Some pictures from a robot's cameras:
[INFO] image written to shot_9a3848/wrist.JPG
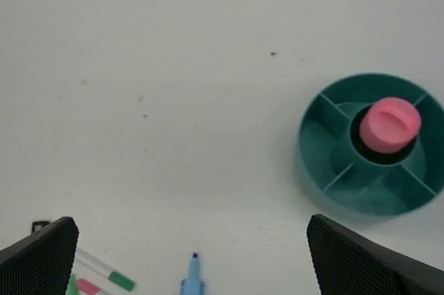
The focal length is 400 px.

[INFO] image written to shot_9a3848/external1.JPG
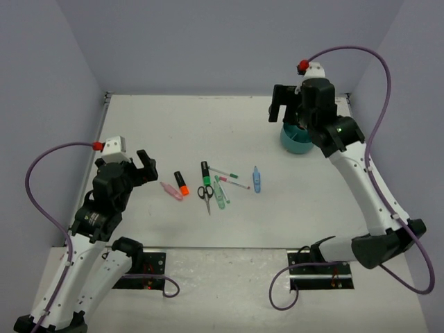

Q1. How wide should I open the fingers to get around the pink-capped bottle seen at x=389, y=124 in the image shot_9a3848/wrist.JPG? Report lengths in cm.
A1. About 4.4 cm.

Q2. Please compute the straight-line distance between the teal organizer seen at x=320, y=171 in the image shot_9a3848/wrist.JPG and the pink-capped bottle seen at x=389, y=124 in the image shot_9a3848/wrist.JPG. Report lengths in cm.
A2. About 10.7 cm.

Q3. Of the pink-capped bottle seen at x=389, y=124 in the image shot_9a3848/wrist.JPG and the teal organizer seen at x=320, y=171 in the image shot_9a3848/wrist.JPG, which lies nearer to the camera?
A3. The pink-capped bottle.

